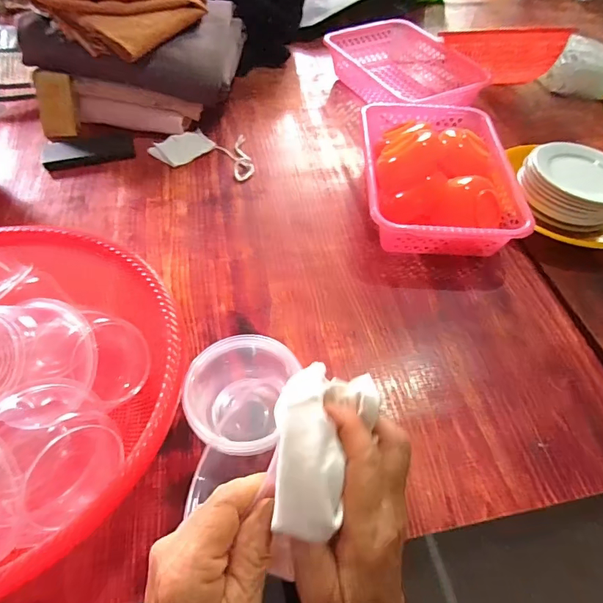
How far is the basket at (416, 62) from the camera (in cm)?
87.7
